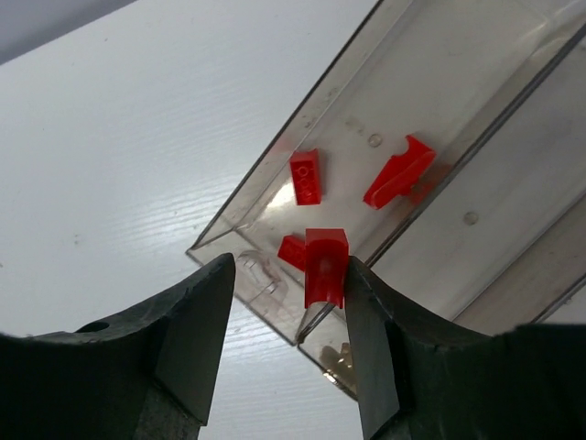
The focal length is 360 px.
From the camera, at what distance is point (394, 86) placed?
0.22m

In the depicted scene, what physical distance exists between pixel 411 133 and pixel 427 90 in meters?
0.03

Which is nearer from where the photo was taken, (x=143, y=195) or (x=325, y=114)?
(x=325, y=114)

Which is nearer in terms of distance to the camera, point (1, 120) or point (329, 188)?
point (329, 188)

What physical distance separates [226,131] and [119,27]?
0.10 meters

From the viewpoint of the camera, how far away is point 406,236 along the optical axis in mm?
235

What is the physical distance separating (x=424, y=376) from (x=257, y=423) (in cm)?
27.2

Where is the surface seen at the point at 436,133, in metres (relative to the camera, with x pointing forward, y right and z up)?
(0.221, 0.084, 0.052)

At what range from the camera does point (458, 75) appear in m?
0.21

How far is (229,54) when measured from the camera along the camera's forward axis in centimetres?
23.7

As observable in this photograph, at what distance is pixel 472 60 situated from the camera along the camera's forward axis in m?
0.21

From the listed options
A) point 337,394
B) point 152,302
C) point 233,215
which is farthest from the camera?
point 337,394

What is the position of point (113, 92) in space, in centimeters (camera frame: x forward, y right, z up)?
(25.5, -13.3, 9.0)

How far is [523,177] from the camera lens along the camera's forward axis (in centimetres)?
21.7

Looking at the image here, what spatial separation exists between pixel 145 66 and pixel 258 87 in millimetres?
83

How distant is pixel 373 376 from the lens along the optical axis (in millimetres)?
90

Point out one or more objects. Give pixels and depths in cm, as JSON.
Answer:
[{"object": "red lego", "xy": [325, 267], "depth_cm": 14.3}]

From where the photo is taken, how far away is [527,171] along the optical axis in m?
0.22
